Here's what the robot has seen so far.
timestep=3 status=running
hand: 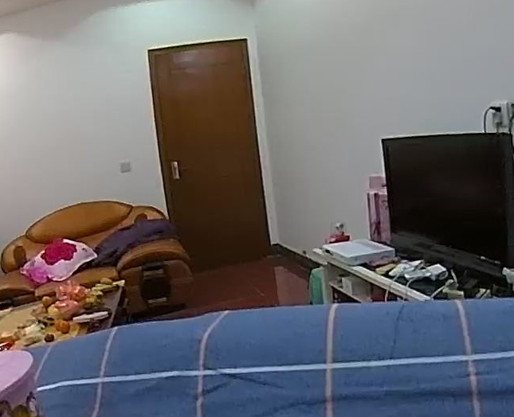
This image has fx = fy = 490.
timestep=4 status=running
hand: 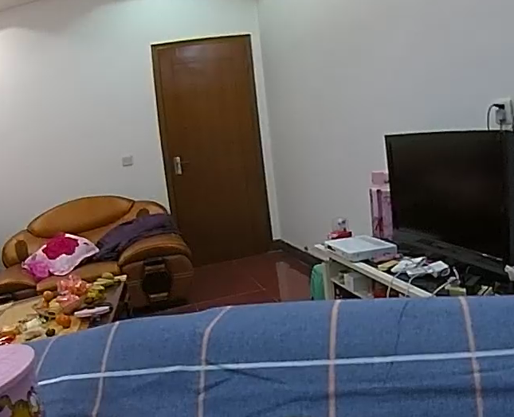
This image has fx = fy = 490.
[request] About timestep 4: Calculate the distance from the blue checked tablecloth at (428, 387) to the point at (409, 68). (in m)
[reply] Straight-line distance, the blue checked tablecloth at (428, 387) to the point at (409, 68): 2.15 meters.
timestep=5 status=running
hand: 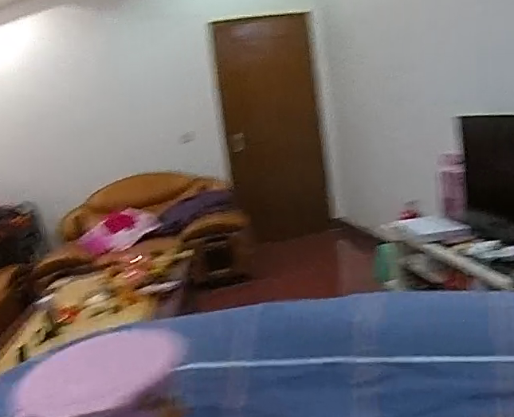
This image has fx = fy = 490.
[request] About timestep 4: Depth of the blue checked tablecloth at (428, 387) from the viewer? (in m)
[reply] Looking through the camera, the blue checked tablecloth at (428, 387) is about 0.26 meters away.
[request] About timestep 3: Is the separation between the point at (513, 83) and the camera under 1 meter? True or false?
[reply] false
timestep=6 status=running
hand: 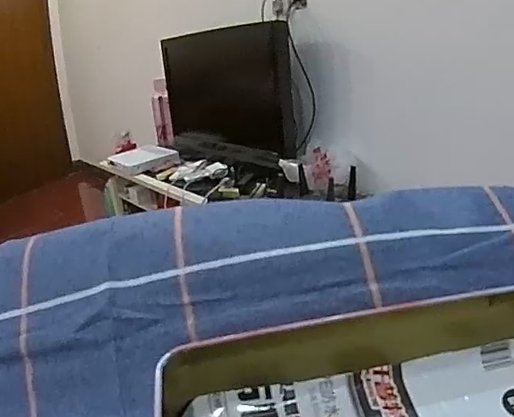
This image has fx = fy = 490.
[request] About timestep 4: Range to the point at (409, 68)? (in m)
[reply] The camera's distance to the point at (409, 68) comes out to 2.17 meters.
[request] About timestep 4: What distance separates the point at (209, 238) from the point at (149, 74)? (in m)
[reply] The distance from the point at (209, 238) to the point at (149, 74) is 1.63 meters.
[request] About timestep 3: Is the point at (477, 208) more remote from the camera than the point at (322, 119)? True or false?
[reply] false
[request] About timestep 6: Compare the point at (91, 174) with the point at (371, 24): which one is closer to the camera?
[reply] Comparing the point at (91, 174) and the point at (371, 24), the smaller distance from the camera belongs to the point at (371, 24).
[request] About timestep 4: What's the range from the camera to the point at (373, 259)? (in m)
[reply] In camera coordinates, the point at (373, 259) has a depth of 2.04 meters.
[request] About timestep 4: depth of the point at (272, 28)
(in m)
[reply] In camera coordinates, the point at (272, 28) has a depth of 4.09 meters.
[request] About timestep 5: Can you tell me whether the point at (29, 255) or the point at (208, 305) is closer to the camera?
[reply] Of the two, the point at (29, 255) and the point at (208, 305), the one nearest the camera is the point at (208, 305).
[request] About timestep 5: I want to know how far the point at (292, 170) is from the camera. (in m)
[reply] The estimated depth of the point at (292, 170) from the camera is 4.43 meters.
